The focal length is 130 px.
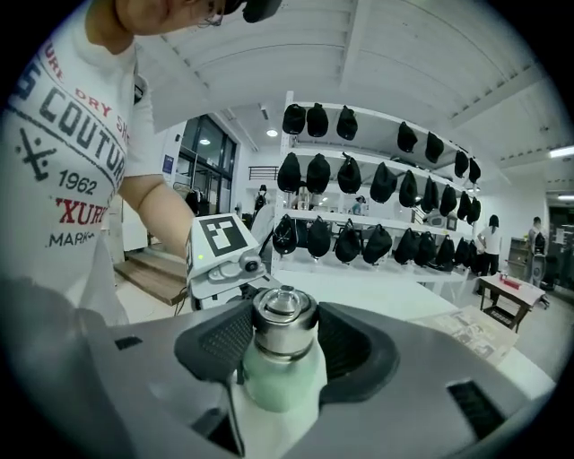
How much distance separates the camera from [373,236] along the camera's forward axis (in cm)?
77.1

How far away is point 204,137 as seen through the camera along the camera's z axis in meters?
3.772

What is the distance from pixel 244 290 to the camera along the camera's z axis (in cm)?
16.9

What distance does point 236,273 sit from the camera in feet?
0.509

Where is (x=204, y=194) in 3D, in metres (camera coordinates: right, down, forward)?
(-3.071, -1.531, 4.478)

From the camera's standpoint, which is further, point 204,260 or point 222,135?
point 222,135

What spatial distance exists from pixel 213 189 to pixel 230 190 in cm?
112.4

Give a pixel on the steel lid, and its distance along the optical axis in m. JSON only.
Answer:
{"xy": [282, 325], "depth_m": 0.092}

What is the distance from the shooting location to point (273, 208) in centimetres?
138.2

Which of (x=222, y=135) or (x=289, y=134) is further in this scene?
(x=222, y=135)

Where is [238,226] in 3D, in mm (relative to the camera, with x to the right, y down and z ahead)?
(-67, -12, 180)

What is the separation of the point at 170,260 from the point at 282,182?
7.376 feet

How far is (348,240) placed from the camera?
783 millimetres

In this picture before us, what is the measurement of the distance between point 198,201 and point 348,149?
155.03 inches

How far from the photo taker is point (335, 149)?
1.324 meters

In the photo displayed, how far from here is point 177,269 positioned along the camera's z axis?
5.238 ft

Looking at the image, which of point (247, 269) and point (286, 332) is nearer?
point (286, 332)

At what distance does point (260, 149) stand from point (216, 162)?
2.500 meters
